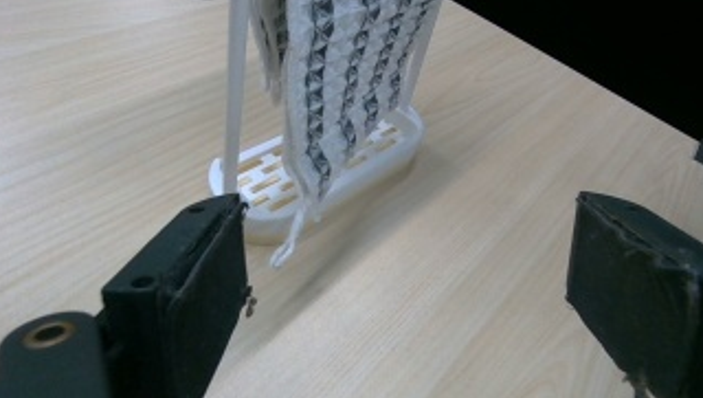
| range to the spot at pixel 359,308 | 26.9 cm |
| the spot at pixel 552,194 distance from lens | 36.6 cm |
| the spot at pixel 449,122 depth | 40.5 cm |
| the spot at pixel 124,148 distance to camera | 31.5 cm |
| the spot at pixel 266,363 depth value | 23.9 cm |
| lens-to-spot at pixel 537,256 distance | 32.0 cm |
| 3D distance between the spot at pixel 266,363 and the spot at pixel 537,256 | 19.1 cm |
| the spot at pixel 20,104 distance from lens | 32.4 cm |
